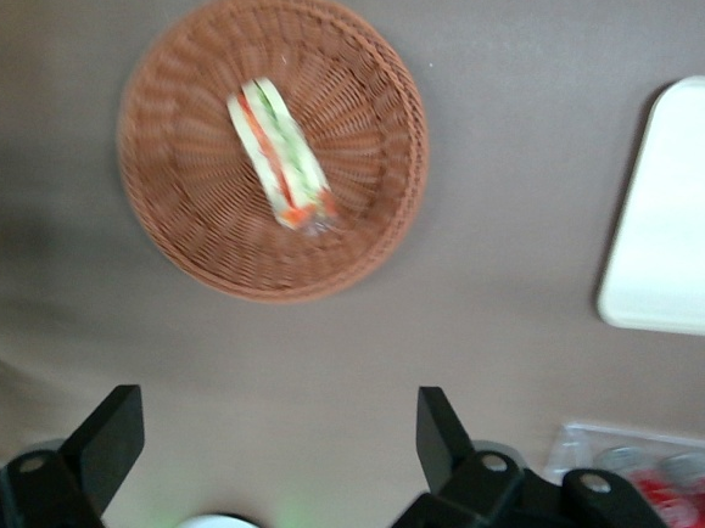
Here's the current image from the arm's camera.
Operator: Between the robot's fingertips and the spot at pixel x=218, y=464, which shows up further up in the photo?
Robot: the robot's fingertips
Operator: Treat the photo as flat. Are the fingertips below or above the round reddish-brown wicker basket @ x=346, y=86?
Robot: below
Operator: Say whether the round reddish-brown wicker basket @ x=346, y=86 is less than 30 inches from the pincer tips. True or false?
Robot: true
